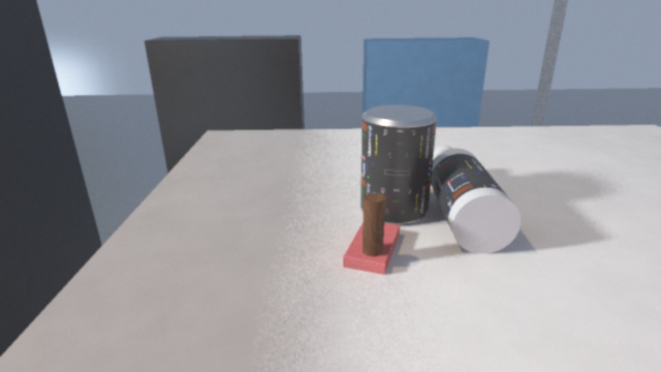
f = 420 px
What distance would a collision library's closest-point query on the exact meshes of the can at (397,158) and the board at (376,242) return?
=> About 1.3cm
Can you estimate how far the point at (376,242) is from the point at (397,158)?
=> About 8.9cm
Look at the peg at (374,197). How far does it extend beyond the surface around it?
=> About 5.2cm
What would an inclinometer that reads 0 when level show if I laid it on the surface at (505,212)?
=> About 90°
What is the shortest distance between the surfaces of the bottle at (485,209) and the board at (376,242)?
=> About 4.4cm
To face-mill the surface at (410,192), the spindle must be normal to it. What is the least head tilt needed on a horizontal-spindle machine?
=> About 0°
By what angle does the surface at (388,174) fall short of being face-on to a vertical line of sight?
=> About 90°
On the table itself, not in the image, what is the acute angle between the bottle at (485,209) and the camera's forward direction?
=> About 2°
